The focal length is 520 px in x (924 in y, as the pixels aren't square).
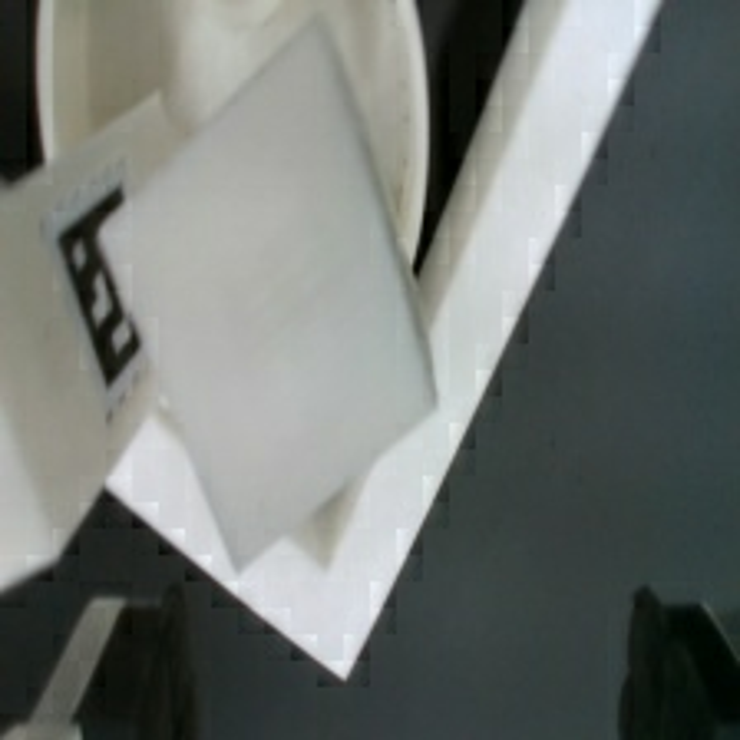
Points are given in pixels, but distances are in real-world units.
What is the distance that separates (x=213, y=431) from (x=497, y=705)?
0.598 ft

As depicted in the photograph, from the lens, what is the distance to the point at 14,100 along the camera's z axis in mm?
159

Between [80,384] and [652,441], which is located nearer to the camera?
[80,384]

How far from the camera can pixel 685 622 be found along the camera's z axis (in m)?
0.075

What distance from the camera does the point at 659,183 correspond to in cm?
17.4

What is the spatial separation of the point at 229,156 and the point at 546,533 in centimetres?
16.9

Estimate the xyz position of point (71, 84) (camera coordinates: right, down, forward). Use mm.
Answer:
(-82, -42, 141)

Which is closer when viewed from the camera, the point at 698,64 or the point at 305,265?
the point at 305,265

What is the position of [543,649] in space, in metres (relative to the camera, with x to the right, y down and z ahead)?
(0.070, 0.067, 0.217)

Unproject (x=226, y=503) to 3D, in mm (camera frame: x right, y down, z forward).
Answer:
(-22, 12, 78)

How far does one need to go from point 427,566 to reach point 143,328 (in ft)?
0.494

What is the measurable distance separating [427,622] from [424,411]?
14.6 cm

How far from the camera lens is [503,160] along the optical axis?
0.139 m

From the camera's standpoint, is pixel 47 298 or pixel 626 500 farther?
pixel 626 500

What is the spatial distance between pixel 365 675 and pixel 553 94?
14.7 centimetres

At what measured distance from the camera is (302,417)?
76 millimetres

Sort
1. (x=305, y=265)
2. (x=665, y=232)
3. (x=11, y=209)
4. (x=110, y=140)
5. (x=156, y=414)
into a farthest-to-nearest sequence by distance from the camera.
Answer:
1. (x=665, y=232)
2. (x=156, y=414)
3. (x=110, y=140)
4. (x=11, y=209)
5. (x=305, y=265)

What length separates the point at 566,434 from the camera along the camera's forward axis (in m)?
0.194

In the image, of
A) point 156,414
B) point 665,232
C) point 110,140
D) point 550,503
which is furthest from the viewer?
point 550,503

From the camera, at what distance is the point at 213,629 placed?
207mm

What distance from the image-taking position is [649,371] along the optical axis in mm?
190

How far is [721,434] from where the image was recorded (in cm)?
19.7

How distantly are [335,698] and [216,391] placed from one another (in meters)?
0.163
